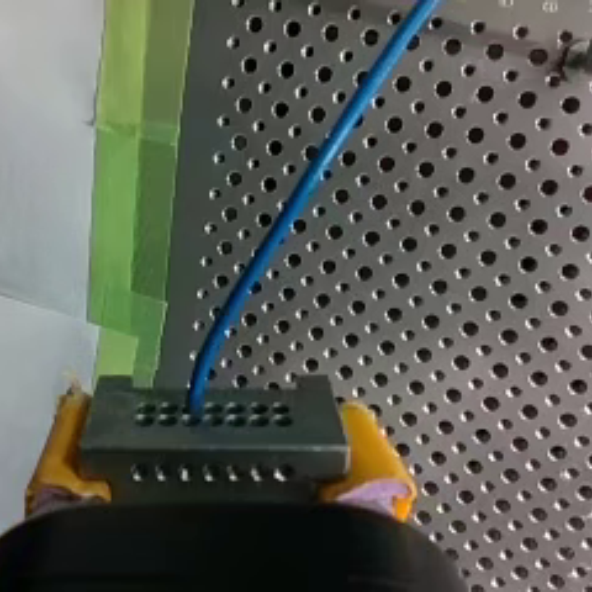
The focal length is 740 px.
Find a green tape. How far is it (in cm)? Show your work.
Pixel: (144, 203)
Endpoints: (95, 186), (174, 193)
Size in the image = sqrt((174 - 95)^2 + (193 - 186)^2) = 79 px
Actual size: about 4.8 cm
Distance from the camera = focal length * actual size / size in the image = 740 * 4.8 / 79 = 45.0 cm
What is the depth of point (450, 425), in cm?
42.8
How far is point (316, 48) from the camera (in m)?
0.38
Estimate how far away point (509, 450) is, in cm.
41.8
